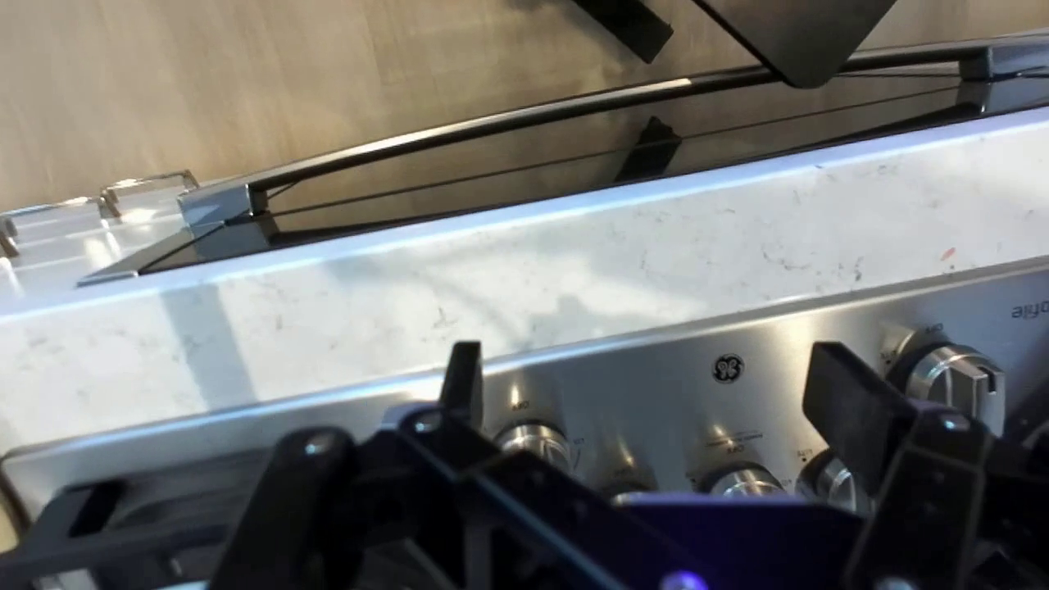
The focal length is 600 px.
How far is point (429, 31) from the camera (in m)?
1.026
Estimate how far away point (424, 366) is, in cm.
31.1
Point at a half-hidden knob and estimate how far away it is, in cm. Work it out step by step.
Pixel: (744, 480)
Endpoints: (700, 481), (776, 478)
Apparent span = sqrt((776 - 700)^2 + (481 - 478)^2) = 76 px
Actual span: about 3.8 cm
Distance from the camera = focal length * actual span / apparent span = 600 * 3.8 / 76 = 30.0 cm
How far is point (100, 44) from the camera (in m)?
1.004
